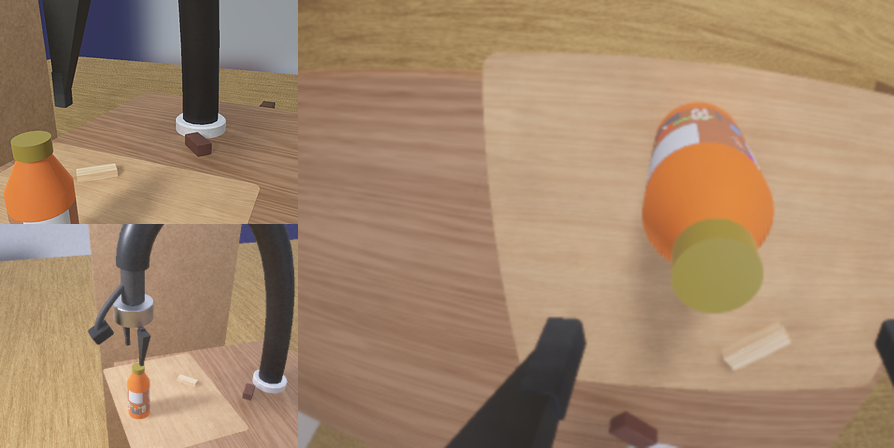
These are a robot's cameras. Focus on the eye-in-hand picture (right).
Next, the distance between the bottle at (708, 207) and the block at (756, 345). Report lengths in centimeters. approx. 21.5 cm
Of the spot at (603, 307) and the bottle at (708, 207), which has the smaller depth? the bottle at (708, 207)
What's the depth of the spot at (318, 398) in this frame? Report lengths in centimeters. approx. 53.2 cm
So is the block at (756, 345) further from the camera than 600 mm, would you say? no
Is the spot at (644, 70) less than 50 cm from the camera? yes
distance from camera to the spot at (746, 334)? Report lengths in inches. approx. 12.3 in
